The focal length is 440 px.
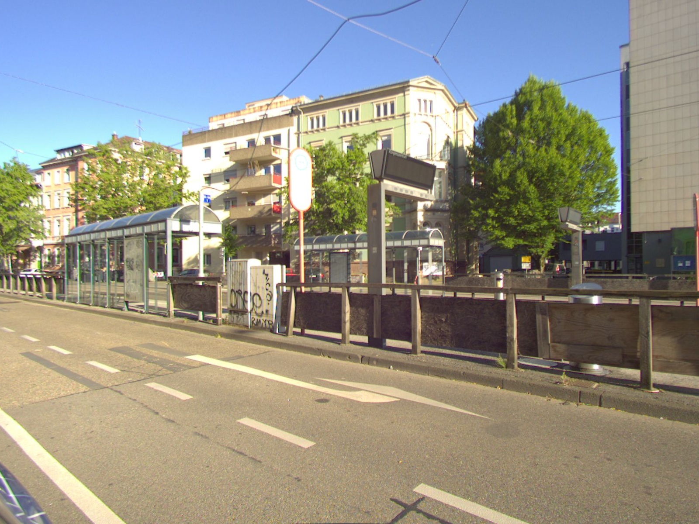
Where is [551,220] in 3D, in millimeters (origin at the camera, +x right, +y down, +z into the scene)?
(14663, -2904, 31640)

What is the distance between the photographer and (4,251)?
55.0 meters

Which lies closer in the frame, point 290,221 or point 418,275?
point 418,275

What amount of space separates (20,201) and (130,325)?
55.3 meters

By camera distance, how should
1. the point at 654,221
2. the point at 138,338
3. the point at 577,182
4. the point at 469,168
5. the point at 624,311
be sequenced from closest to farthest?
1. the point at 624,311
2. the point at 138,338
3. the point at 577,182
4. the point at 654,221
5. the point at 469,168

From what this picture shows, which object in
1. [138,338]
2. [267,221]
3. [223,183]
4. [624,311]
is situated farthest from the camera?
[223,183]

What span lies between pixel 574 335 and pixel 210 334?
685 centimetres

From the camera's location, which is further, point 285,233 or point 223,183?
point 223,183

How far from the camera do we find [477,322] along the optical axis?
5886 millimetres

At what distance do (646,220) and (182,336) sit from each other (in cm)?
3585

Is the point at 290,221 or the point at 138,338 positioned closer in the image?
the point at 138,338

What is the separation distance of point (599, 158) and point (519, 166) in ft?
17.3

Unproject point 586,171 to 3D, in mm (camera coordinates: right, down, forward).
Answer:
(18437, -6874, 34077)

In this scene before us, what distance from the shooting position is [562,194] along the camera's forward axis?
32358mm

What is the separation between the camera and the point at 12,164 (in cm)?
5643

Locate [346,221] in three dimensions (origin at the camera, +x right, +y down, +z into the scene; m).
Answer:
(-0.25, -3.20, 35.32)

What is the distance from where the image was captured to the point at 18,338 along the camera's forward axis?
923 centimetres

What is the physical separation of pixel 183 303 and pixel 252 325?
9.48 feet

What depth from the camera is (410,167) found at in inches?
302

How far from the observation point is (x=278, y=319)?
8741mm

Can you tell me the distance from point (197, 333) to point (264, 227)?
112 ft

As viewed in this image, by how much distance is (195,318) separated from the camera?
11.5 meters

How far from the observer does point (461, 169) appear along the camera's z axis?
4030cm
